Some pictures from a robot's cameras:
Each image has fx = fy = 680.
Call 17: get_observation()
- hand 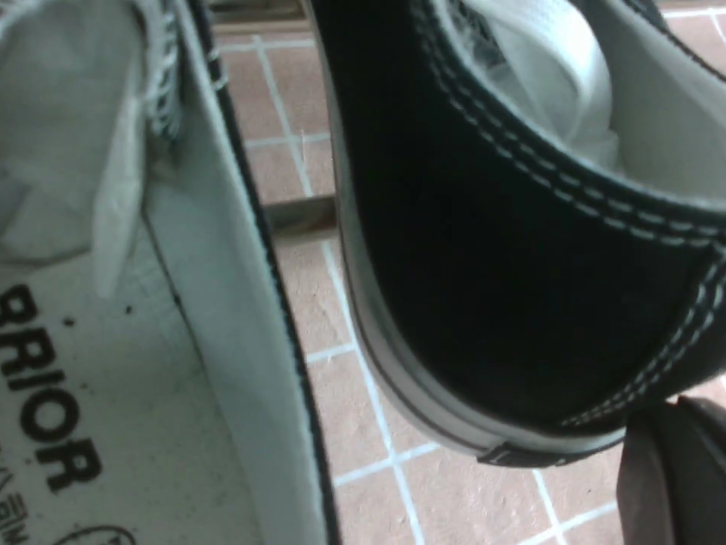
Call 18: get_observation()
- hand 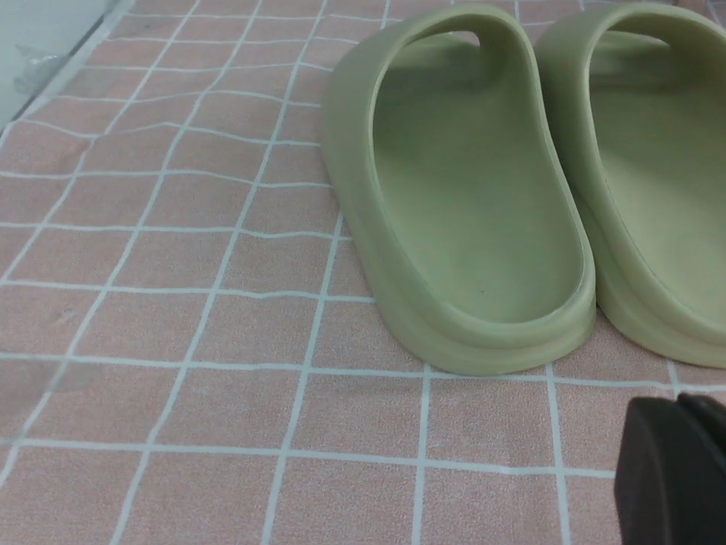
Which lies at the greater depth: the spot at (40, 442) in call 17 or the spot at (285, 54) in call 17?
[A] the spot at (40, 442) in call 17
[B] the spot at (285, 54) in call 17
B

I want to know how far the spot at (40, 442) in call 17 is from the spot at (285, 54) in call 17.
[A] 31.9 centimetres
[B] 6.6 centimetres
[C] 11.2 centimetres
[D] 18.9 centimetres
D

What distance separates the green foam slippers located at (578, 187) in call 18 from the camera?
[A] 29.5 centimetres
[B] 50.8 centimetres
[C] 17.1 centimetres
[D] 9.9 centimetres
A

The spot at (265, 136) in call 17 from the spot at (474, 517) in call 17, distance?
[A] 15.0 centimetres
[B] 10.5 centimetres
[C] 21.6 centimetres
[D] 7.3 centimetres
A

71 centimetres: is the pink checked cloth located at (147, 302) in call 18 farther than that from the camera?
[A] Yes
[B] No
B

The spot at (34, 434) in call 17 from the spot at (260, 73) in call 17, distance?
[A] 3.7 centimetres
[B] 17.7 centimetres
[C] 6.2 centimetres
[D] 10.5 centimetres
B

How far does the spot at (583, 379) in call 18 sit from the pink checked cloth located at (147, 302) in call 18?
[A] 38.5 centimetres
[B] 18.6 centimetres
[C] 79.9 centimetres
B

